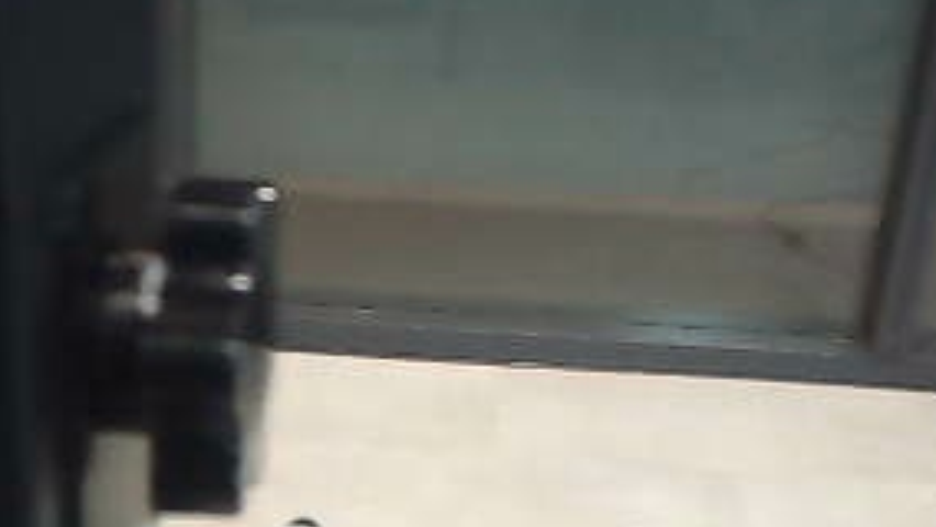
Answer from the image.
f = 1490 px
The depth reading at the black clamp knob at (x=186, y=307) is 88mm.
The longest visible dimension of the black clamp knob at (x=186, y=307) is 20mm.
